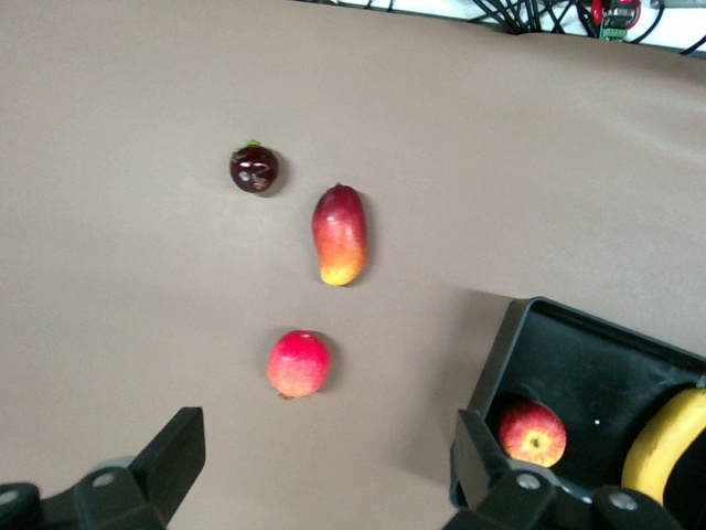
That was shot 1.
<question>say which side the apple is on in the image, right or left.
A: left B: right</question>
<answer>B</answer>
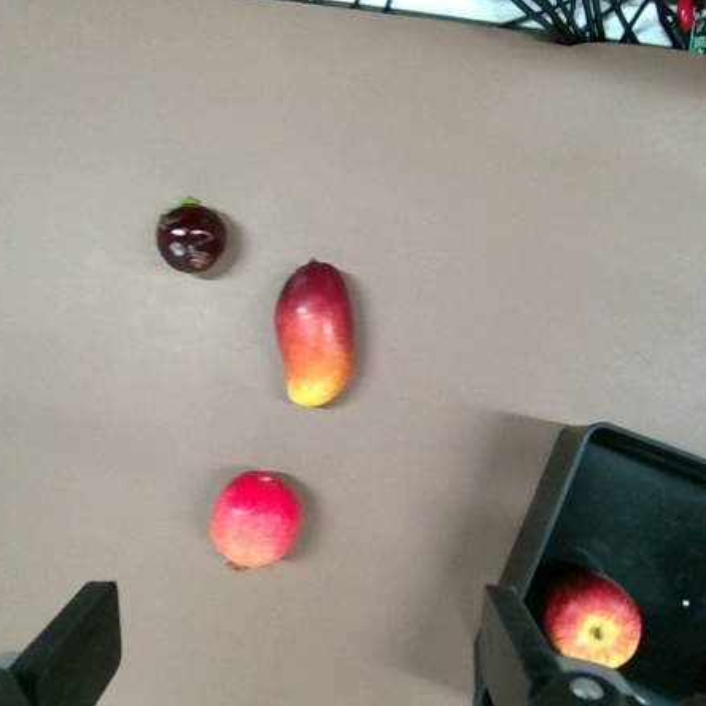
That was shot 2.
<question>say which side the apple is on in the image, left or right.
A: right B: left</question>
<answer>A</answer>
